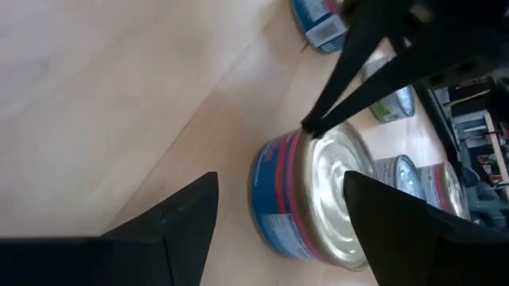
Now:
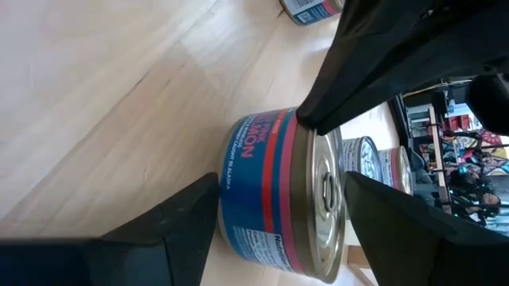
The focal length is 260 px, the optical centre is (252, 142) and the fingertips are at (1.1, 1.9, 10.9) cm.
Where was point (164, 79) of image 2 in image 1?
[206, 121]
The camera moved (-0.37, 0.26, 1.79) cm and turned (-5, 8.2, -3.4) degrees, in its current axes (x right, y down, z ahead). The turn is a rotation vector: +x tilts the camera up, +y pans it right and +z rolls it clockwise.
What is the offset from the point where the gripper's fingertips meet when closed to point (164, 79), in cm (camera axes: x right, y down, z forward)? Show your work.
In image 1: (206, 121)
Lens distortion: small
With the camera's turn undone = (206, 121) rotated by (5, -8.2, 3.4) degrees = (168, 93)
Shift in y = 93 - 79 = 14 px
Pixels from centre = 93 - 142 = -49 px
Depth = (focal length * move down - pixels from centre * move ahead) / shift = (260 * 0.26 - (-49) * 1.79) / 14 = (67.6 - (-87.71)) / 14 = 155.31 / 14 = 11.1 cm
Right of the camera = (x - centre x) * depth / focal length = (164 - 252) * 11.1 / 260 = -3.8 cm
Down from the camera = (y - centre y) * depth / focal length = (79 - 142) * 11.1 / 260 = -2.7 cm
Offset = (right, down, depth) - fingertips = (-3.8, -2.7, 11.1) - (1.1, 1.9, 10.9) = (-4.9, -4.6, 0.2) cm
Between the fingers? no
